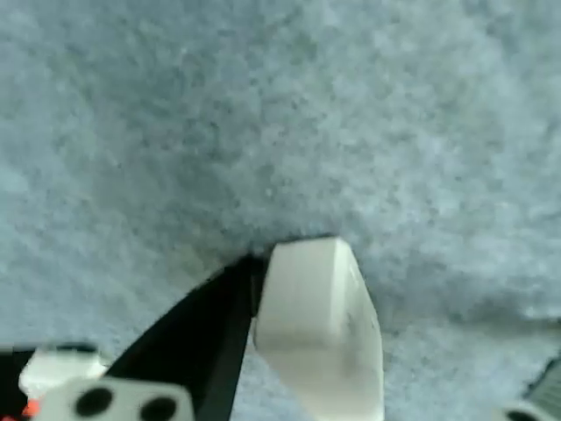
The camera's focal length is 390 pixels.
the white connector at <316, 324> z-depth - 8.6 cm
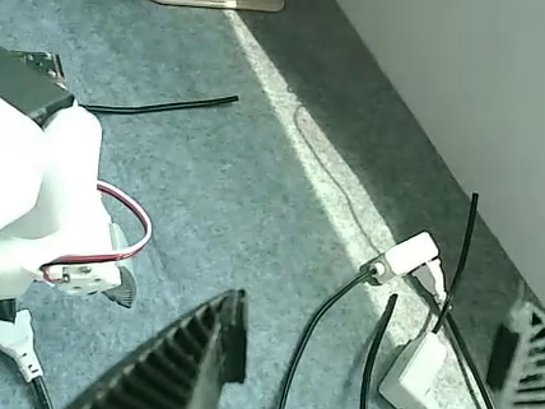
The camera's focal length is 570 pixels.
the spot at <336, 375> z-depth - 39.1 cm
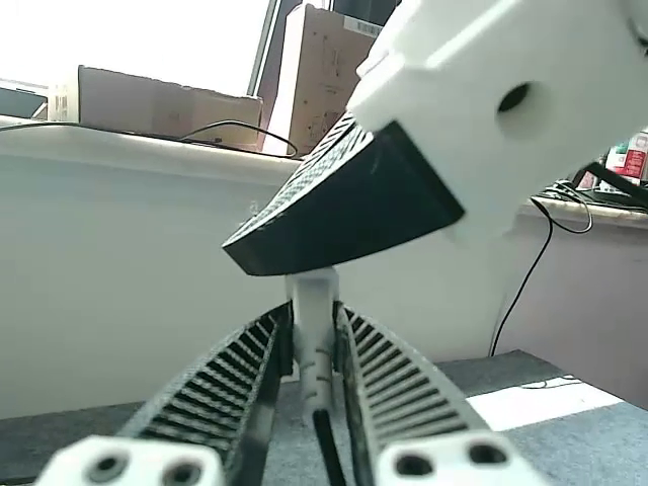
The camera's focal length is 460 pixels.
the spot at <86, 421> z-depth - 43.5 cm
